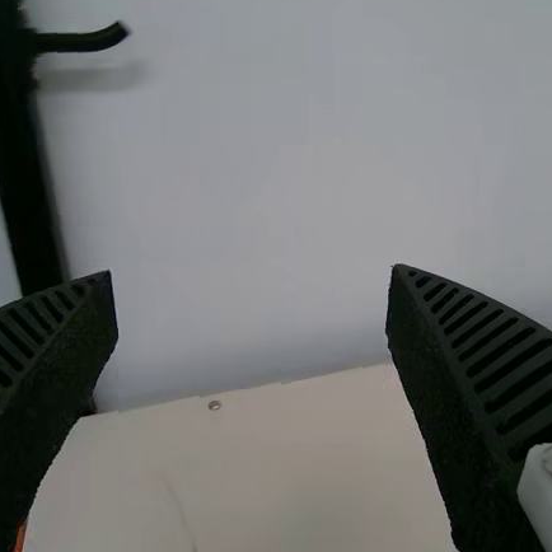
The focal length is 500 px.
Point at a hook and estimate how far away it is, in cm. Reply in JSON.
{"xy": [84, 41], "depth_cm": 45.8}
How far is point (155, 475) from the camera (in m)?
0.454
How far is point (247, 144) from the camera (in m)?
0.543
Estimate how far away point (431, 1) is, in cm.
54.5
